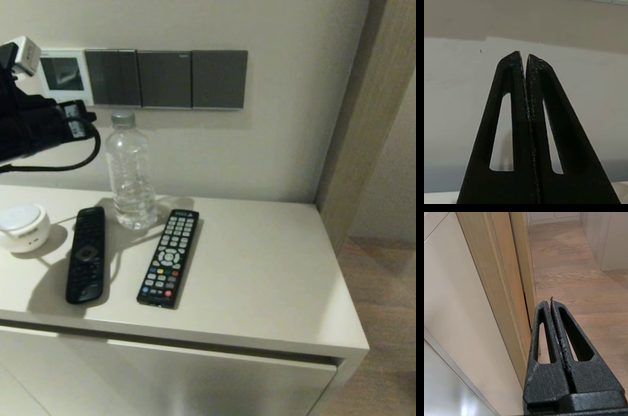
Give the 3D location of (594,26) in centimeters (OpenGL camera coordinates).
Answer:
(3.5, 4.0, -18.7)

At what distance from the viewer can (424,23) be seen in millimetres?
161

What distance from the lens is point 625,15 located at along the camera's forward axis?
18.5 centimetres

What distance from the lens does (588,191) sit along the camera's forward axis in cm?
8.0

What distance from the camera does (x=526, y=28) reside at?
177 millimetres

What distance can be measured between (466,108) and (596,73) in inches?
3.31

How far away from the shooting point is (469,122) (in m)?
0.23

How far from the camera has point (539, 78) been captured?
11.5 cm

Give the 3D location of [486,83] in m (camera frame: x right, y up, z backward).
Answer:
(-0.024, 0.011, -0.206)

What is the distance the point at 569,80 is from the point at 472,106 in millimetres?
63

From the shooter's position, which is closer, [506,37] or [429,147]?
[506,37]

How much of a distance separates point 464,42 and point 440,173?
145 millimetres

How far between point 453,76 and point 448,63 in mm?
11

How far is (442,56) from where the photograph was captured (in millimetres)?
182

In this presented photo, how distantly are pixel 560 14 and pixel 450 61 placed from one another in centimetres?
6.2

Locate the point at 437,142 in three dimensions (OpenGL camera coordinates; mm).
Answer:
(-63, -29, -249)

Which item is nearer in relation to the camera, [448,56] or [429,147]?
[448,56]

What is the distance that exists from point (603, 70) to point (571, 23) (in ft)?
0.17

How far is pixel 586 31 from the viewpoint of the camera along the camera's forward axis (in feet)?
0.62

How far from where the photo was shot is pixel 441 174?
28.8cm
